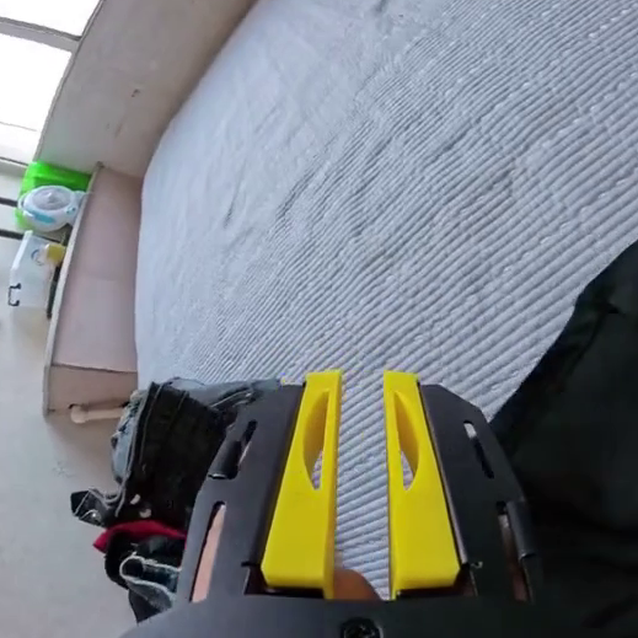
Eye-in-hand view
sensor-to-spot at pixel <226, 76> distance: 103 centimetres
distance from camera to the spot at pixel <182, 85>: 138 centimetres
the spot at pixel <124, 322> distance from viewpoint: 117 centimetres
